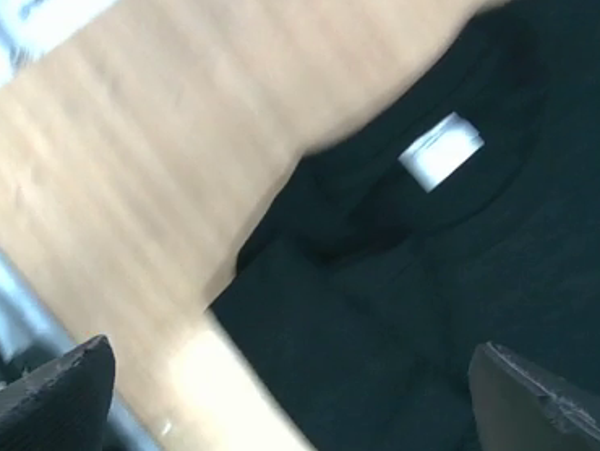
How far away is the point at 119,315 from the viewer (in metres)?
0.375

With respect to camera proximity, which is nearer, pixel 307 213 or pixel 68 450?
pixel 68 450

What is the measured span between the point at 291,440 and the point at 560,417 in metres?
0.309

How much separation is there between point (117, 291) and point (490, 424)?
286 mm

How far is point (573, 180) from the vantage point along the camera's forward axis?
39.0 cm

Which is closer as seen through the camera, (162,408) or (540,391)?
(540,391)

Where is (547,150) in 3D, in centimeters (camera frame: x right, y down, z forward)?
(15.0, -4.6, 38.9)

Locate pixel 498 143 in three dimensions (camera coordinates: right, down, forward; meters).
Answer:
(0.119, -0.049, 0.386)

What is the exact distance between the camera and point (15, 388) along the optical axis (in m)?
0.119

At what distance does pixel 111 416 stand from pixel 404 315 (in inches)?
7.40

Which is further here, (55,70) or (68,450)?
(55,70)

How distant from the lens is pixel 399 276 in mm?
381

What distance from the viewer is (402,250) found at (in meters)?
0.381

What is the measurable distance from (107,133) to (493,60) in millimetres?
230

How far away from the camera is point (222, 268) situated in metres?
0.379

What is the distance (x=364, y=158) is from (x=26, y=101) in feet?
0.642

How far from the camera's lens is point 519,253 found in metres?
0.386

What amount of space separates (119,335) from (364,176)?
173 millimetres

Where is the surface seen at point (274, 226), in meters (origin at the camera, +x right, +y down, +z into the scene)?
(-0.015, 0.001, 0.379)

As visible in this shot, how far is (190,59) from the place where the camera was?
37.5cm

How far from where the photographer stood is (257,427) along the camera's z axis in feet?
1.258
